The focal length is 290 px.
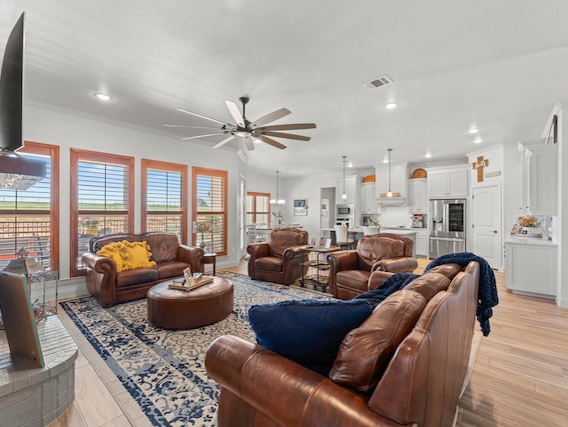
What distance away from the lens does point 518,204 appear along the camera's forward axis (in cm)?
596

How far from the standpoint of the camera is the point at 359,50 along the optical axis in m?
2.63

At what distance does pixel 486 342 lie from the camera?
9.48ft

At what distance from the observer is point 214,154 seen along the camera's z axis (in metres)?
6.21

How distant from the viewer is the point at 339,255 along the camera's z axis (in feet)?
14.2

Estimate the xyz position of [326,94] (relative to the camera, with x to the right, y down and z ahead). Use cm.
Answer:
(55, -152, 363)

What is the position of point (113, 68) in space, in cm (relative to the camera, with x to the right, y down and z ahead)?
(-180, -153, 303)

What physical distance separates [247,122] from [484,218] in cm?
616

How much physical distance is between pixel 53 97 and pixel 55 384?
3659mm

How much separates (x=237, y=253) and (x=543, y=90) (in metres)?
5.96

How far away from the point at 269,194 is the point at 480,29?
9.73m

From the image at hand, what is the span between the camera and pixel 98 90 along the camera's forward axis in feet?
11.7

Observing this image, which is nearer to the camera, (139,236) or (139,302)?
(139,302)

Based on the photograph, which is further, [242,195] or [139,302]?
[242,195]

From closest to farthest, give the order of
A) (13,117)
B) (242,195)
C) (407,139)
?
1. (13,117)
2. (407,139)
3. (242,195)

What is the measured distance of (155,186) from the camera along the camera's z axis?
209 inches

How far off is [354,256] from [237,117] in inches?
108

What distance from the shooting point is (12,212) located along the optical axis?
12.6 ft

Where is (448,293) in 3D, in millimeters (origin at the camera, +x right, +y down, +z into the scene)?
(735, 355, 1264)

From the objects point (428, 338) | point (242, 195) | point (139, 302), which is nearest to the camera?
point (428, 338)

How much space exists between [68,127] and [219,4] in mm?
3554

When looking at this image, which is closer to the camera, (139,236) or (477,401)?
(477,401)

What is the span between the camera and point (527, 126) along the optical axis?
16.1ft
